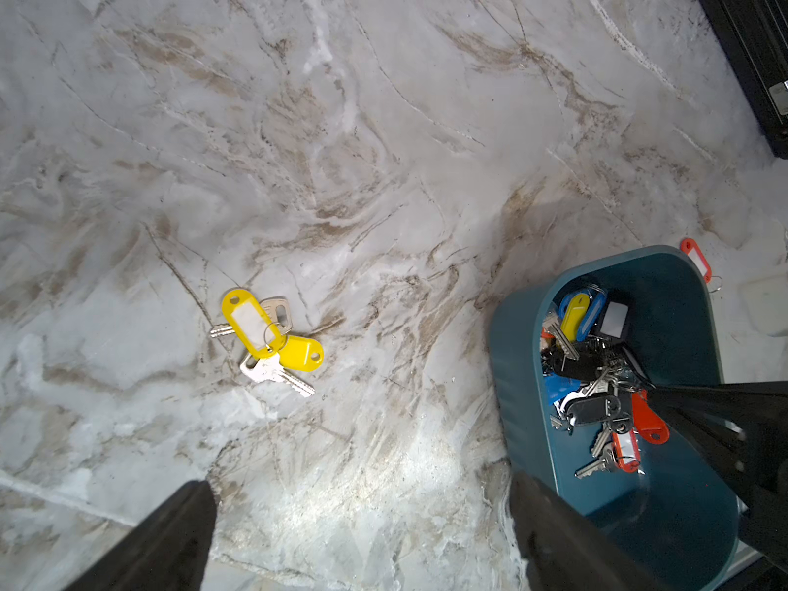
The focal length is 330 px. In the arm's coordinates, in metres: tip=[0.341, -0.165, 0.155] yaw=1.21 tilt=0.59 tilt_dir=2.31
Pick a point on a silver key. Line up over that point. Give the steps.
Silver key: at (268, 370)
Spot straight below the gripper: (305, 394)
Offset right in the picture: about -0.024 m
Offset up in the picture: about 0.016 m
Picture right, in the arm's axes = (cos(yaw), sin(yaw)) = (cos(1.21), sin(1.21)) = (0.353, 0.936)
Picture up, in the arm's axes = (-sin(yaw), cos(yaw)) = (-0.936, 0.353)
Move = offset right * picture right + offset up * picture up = -0.024 * (0.353, 0.936) + 0.016 * (-0.936, 0.353) = (-0.023, -0.017) m
Target = tip + move = (0.341, -0.165) + (-0.023, -0.017) = (0.318, -0.182) m
Length of the move = sqrt((-0.023)^2 + (-0.017)^2) = 0.029 m
Lined up before moving (within 0.02 m)? 0.029 >= 0.02, so no
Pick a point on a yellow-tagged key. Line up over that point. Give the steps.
Yellow-tagged key: at (258, 331)
Spot straight below the gripper: (305, 394)
Offset right in the picture: about -0.031 m
Offset up in the picture: about 0.042 m
Picture right, in the arm's axes = (cos(yaw), sin(yaw)) = (cos(1.21), sin(1.21)) = (0.353, 0.936)
Picture up, in the arm's axes = (-sin(yaw), cos(yaw)) = (-0.936, 0.353)
Move = offset right * picture right + offset up * picture up = -0.031 * (0.353, 0.936) + 0.042 * (-0.936, 0.353) = (-0.050, -0.014) m
Target = tip + move = (0.341, -0.165) + (-0.050, -0.014) = (0.291, -0.179) m
Length of the move = sqrt((-0.050)^2 + (-0.014)^2) = 0.052 m
Lined up before moving (within 0.02 m)? 0.052 >= 0.02, so no
